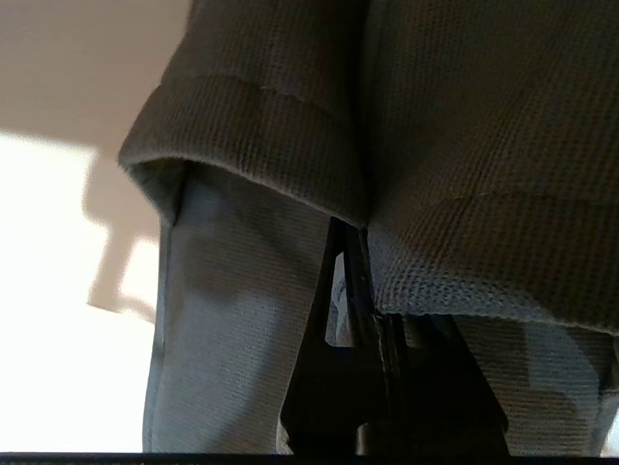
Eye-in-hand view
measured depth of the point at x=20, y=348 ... 11.5 in
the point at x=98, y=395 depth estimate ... 10.8 in
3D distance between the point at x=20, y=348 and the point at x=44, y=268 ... 2.3 in
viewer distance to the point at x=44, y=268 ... 11.2 in
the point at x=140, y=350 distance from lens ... 10.4 in
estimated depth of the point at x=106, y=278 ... 10.7 in
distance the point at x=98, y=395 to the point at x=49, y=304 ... 2.7 in
